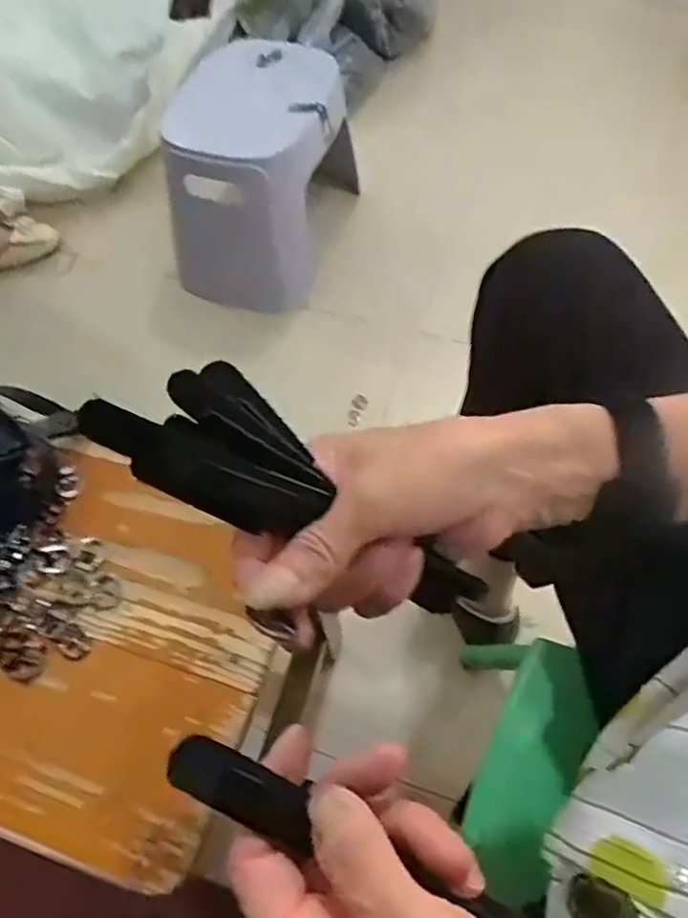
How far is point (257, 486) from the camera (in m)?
0.245
